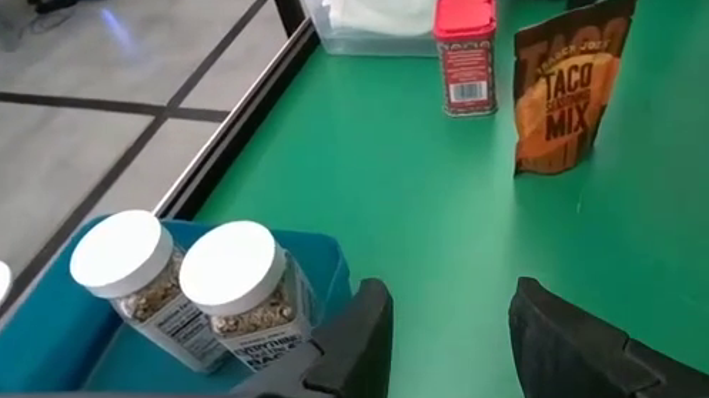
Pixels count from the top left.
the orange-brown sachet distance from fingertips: 22.7 cm
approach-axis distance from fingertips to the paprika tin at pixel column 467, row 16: 30.2 cm
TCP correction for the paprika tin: 3.6 cm to the right, 8.5 cm up
